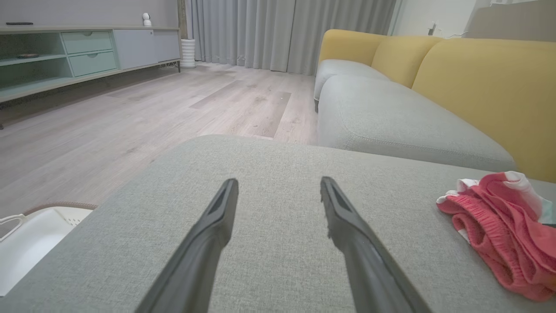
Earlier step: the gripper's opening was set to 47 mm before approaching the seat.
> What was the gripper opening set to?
47 mm
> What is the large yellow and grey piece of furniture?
A sofa
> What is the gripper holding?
Nothing
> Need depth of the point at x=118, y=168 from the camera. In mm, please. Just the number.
927
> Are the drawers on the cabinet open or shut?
The drawers are shut.
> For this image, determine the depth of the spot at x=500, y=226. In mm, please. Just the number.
206
